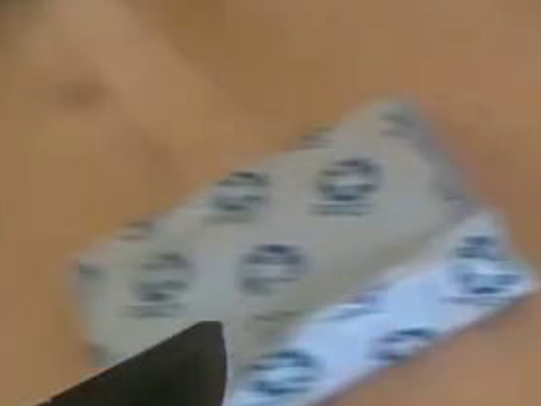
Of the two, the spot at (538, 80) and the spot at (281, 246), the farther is the spot at (538, 80).
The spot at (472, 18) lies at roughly 331mm from the camera.
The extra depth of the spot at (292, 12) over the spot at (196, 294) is 142mm.
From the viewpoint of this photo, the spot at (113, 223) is 345mm away.
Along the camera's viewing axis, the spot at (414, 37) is 339mm out.
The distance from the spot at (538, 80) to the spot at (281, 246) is 156mm.
